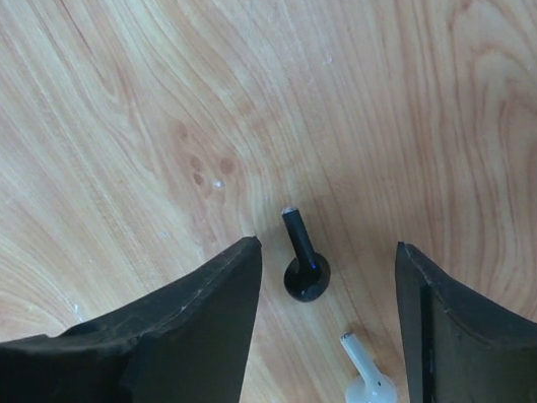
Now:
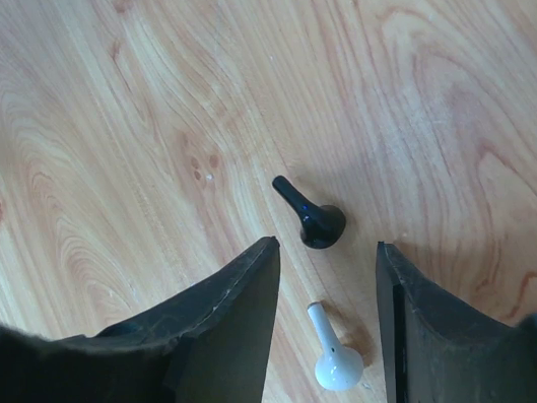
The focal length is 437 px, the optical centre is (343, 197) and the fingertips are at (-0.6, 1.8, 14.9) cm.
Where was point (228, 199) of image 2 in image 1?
[244, 214]
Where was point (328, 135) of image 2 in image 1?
[390, 164]
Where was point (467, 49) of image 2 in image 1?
out of view
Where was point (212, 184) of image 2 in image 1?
[221, 193]
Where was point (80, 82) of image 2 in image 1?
out of view
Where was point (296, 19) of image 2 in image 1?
[373, 23]
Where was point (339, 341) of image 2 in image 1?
[377, 372]
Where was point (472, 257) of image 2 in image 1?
[517, 295]
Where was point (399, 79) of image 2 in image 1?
[482, 122]
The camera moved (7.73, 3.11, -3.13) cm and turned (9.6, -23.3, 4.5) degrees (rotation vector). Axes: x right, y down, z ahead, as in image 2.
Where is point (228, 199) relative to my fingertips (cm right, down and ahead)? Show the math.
In image 1: (244, 214)
Lens distortion: small
Corrected for the turn = (244, 214) rotated by (-9.6, 23.3, -4.5) degrees = (429, 290)
Disparity in x = 429 − 228 = 201 px
Pixels from centre = 429 − 343 = 86 px
Depth = (focal length × move right − pixels from centre × move ahead) / disparity = (437 × 7.73 − 86 × (-3.13)) / 201 = (3378.01 − (-269.18)) / 201 = 3647.19 / 201 = 18.1 cm
Right of the camera = (x − centre x) × depth / focal length = (228 − 343) × 18.1 / 437 = -4.8 cm
Down from the camera = (y − centre y) × depth / focal length = (199 − 197) × 18.1 / 437 = 0.1 cm
Offset = (right, down, depth) − fingertips = (-4.8, 0.1, 18.1) − (-0.6, 1.8, 14.9) = (-4.2, -1.7, 3.2) cm
Would the fingertips close on that exact spot? no
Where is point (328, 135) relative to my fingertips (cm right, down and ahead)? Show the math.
In image 1: (390, 164)
Lens distortion: small
Corrected for the turn = (390, 164) rotated by (-9.6, 23.3, -4.5) degrees = (590, 227)
Disparity in x = 590 − 328 = 262 px
Pixels from centre = 590 − 343 = 247 px
Depth = (focal length × move right − pixels from centre × move ahead) / disparity = (437 × 7.73 − 247 × (-3.13)) / 262 = (3378.01 − (-773.11)) / 262 = 4151.12 / 262 = 15.8 cm
Right of the camera = (x − centre x) × depth / focal length = (328 − 343) × 15.8 / 437 = -0.5 cm
Down from the camera = (y − centre y) × depth / focal length = (135 − 197) × 15.8 / 437 = -2.2 cm
Offset = (right, down, depth) − fingertips = (-0.5, -2.2, 15.8) − (-0.6, 1.8, 14.9) = (0.1, -4.0, 0.9) cm
Would the fingertips close on that exact spot? no
